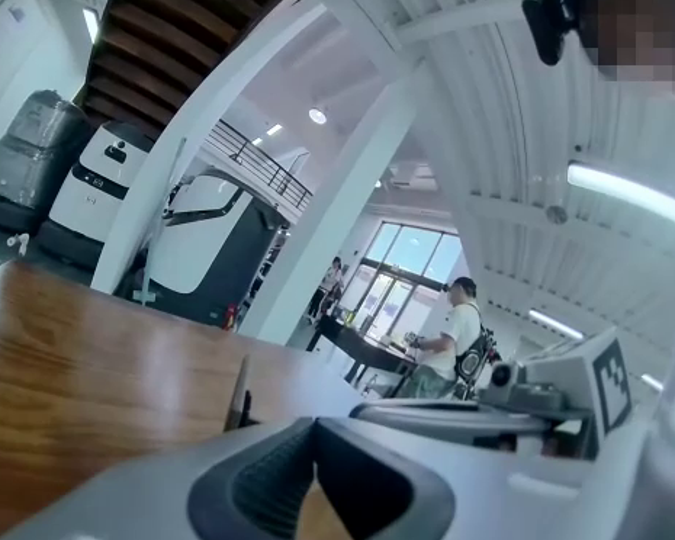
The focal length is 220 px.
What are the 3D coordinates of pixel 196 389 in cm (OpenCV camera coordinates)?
(-22.3, 18.7, 27.0)

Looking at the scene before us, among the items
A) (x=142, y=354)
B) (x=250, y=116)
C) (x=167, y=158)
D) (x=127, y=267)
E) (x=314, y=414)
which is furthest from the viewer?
(x=250, y=116)

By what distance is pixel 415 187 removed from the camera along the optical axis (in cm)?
625.8

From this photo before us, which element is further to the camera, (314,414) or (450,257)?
(450,257)

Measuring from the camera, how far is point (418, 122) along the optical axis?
1.708 meters

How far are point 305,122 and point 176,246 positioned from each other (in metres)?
6.020

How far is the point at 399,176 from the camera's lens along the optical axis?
6245mm

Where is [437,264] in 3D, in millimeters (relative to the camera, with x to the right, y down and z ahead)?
(2890, -201, 6233)

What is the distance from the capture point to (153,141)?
43.27 inches

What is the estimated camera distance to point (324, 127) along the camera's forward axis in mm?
5710

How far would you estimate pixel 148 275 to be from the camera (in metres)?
0.827

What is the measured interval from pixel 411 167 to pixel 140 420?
6577 mm

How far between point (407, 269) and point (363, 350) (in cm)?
575.9

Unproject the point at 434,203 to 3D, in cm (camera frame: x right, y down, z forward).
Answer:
(267.4, -185.6, 594.2)

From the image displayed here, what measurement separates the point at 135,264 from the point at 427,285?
20.965 feet

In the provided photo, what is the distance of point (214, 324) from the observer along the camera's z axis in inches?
48.69

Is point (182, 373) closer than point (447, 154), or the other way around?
point (182, 373)

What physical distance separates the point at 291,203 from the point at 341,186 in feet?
18.047

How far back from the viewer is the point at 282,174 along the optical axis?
6293 mm

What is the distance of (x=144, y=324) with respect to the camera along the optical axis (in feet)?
1.104

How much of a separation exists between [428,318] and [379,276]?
2040 millimetres

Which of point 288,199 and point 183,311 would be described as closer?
point 183,311

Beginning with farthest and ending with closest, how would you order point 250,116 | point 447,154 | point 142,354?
point 250,116 > point 447,154 > point 142,354
